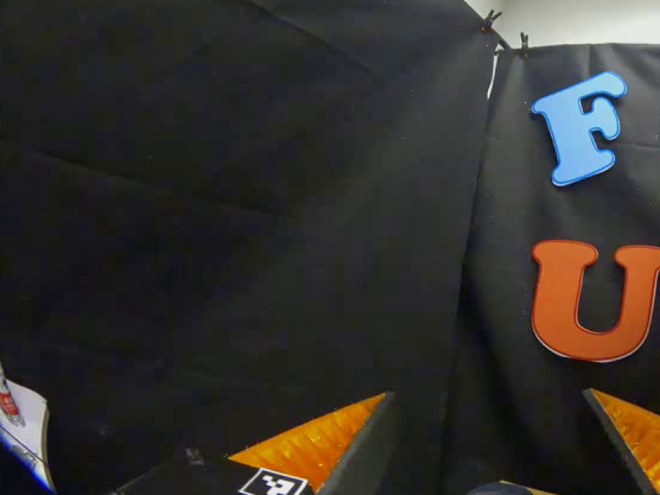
### Which would the camera see as farther away: the spot at (x=526, y=252) or the spot at (x=305, y=395)?
spot at (x=526, y=252)

### Depth to the spot at (x=386, y=338), please. (in inches) Number only.
29.7

### Tell me how far into the scene the spot at (x=562, y=140) sits, measured from the camera. (in inches) Number only.
31.0

### Give the depth of the spot at (x=306, y=88) relative to the camera. (in inches) Number only.
25.4

### How far away does the spot at (x=607, y=273) sit from the point where this was shot? (in inches) Number only.
26.2

### the depth at the spot at (x=355, y=332)? (in inches) Number only.
28.3

### Between the spot at (x=562, y=140) and the spot at (x=305, y=395), what's the distance? (in inches) Number only.
35.3

